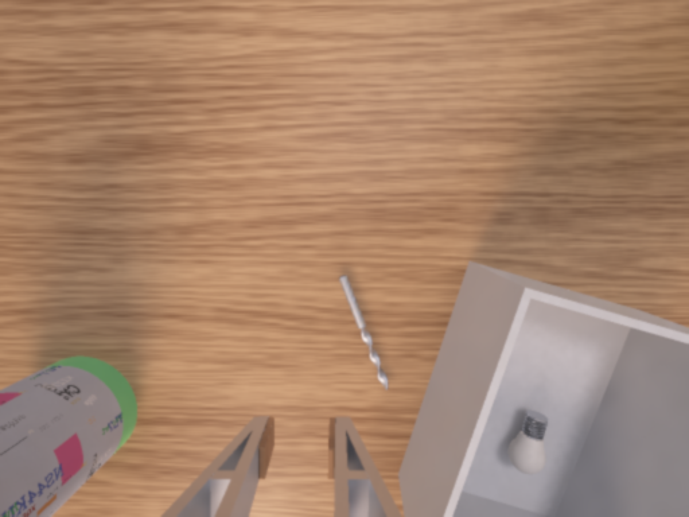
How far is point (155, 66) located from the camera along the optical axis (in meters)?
0.216

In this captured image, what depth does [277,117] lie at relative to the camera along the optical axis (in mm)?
217

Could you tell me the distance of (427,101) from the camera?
21.3 cm

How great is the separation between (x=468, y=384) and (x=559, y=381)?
89 millimetres

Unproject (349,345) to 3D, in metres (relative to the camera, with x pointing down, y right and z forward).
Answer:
(0.052, 0.003, 0.233)

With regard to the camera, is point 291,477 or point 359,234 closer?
point 359,234

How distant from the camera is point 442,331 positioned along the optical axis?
0.229 meters

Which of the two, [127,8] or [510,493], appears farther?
[510,493]

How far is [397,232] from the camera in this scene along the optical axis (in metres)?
0.223

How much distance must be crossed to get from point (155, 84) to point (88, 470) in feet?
0.694

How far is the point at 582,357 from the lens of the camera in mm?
225

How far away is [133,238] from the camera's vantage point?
0.229m

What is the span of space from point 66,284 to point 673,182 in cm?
35.7

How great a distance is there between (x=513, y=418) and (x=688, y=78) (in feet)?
0.690

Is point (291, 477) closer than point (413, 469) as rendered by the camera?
No

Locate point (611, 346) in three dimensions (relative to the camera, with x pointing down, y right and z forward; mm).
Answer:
(51, 155, 223)

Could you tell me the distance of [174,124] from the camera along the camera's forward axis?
0.220 meters
